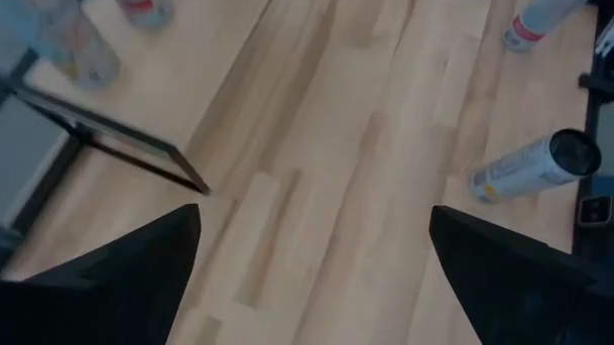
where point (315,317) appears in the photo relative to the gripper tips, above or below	below
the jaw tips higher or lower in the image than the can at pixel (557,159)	lower
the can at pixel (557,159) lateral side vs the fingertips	right
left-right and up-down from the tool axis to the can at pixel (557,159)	right by 27.0 centimetres, down by 5.5 centimetres
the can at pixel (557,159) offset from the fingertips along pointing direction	23.1 centimetres
